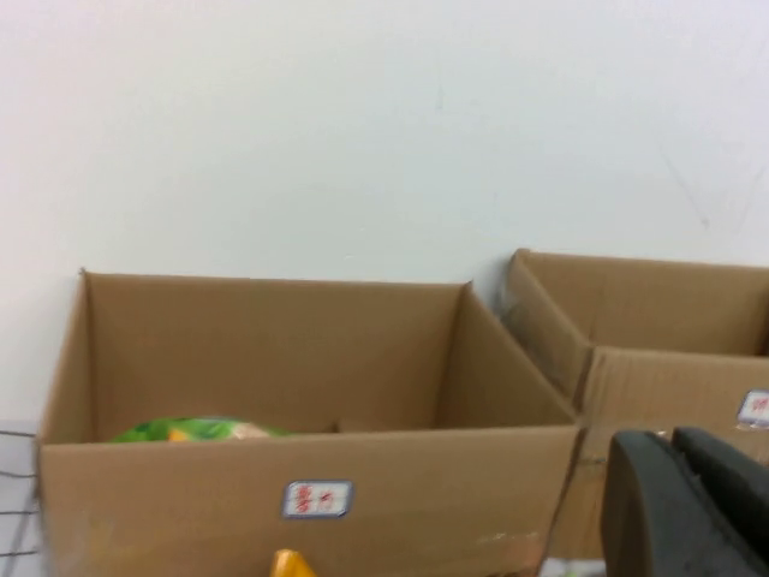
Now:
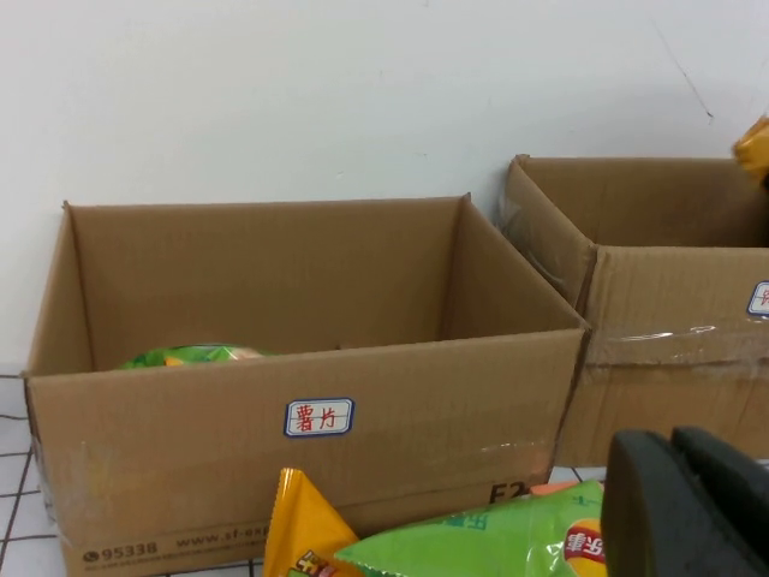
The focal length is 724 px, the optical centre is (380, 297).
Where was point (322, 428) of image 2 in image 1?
[320, 510]
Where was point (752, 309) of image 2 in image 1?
[742, 416]
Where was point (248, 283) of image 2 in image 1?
[253, 356]
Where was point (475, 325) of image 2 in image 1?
[472, 411]
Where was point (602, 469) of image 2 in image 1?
[593, 563]
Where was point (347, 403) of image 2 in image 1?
[347, 485]
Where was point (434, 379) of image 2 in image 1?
[431, 467]
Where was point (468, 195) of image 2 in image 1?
[469, 283]
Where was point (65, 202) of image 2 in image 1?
[82, 269]
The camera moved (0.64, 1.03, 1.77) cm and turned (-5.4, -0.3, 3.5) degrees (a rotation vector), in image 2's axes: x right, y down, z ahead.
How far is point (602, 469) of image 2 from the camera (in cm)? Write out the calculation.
In image 1: (593, 563)
Lens distortion: small
With the camera's turn undone = (593, 563) rotated by (5.4, 0.3, -3.5) degrees = (604, 475)
Parallax in y = 475 - 469 = 6 px, too small to triangulate
Estimated depth ≈ 55.5 cm
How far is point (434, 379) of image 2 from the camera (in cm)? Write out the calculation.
In image 1: (431, 467)
Lens distortion: small
With the camera's turn undone = (431, 467) rotated by (5.4, 0.3, -3.5) degrees = (442, 393)
Parallax in y = 393 - 379 = 14 px
Pixels from centre = 393 - 297 = 96 px
Depth = (focal length · move down - pixels from centre · move ahead) / parallax = (724 · 1.03 - 96 · 1.77) / 14 = (745.72 - 169.92) / 14 = 575.8 / 14 = 41.1 cm
